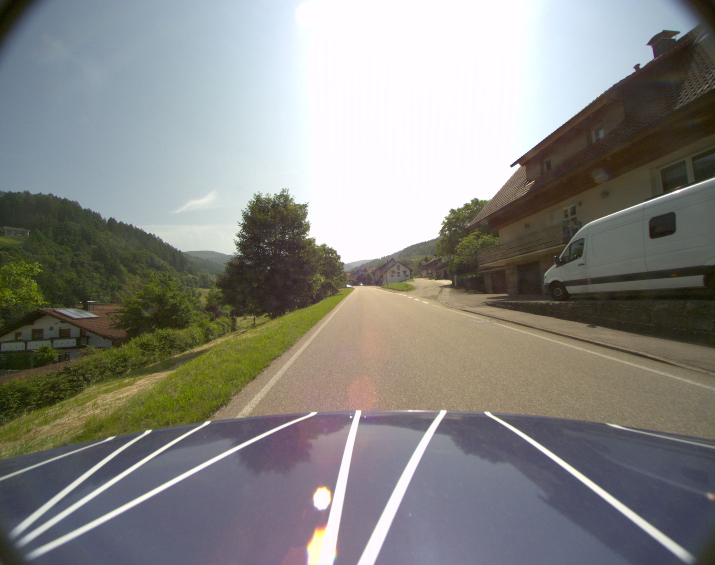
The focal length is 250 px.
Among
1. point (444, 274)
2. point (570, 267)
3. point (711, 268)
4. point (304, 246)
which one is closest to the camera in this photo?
point (711, 268)

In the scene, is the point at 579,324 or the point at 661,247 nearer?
the point at 661,247

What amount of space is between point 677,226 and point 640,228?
31.1 inches

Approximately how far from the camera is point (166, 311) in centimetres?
2787

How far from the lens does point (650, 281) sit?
623cm

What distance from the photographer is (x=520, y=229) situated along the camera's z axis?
1626 centimetres

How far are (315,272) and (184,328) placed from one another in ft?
60.9

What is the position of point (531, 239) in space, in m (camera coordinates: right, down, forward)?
(10.59, -2.79, 15.38)

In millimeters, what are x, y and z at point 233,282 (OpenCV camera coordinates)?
(-9283, -222, 18565)

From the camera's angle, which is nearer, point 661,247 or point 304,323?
point 661,247

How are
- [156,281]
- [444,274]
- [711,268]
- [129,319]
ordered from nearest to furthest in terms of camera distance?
[711,268] → [129,319] → [156,281] → [444,274]

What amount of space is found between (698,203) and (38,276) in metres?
16.0

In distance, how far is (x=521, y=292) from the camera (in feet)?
55.3

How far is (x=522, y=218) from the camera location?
15.4m

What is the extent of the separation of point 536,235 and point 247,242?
19007 millimetres

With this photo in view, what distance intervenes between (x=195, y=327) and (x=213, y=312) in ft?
127

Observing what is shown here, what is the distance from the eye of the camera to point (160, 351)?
71.2 feet

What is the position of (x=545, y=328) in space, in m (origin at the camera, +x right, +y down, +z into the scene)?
(5.99, 1.37, 8.06)

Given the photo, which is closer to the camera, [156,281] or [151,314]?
[151,314]

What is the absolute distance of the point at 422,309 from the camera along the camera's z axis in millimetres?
15366

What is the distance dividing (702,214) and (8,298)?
16174mm

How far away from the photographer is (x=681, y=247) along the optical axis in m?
5.61

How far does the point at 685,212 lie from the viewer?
18.3ft
